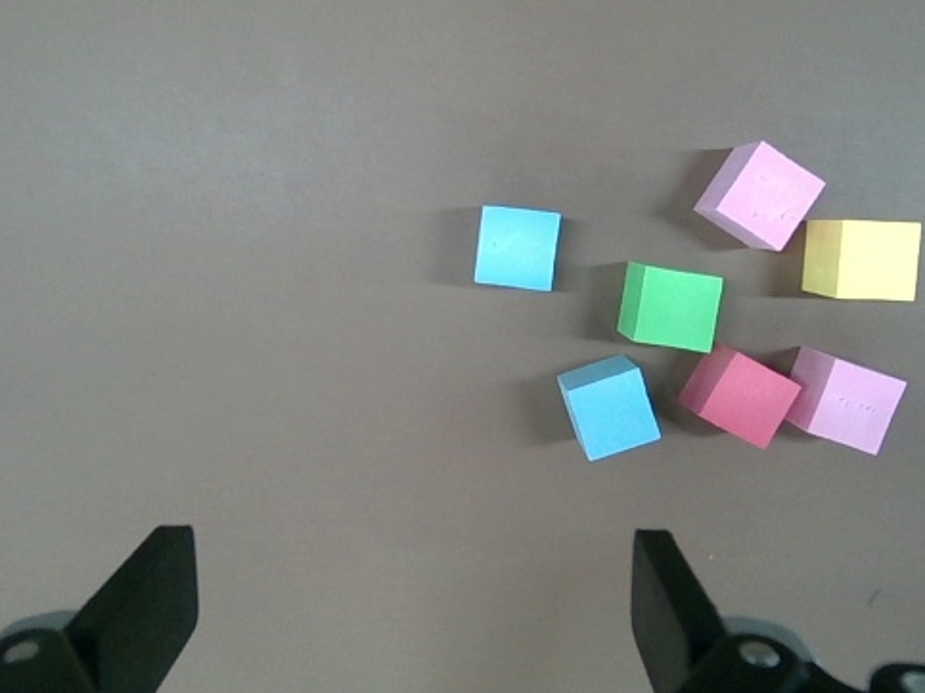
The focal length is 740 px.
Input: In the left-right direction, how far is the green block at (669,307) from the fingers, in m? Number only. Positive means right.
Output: 0.172
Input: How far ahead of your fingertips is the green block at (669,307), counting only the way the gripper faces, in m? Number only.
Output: 0.414
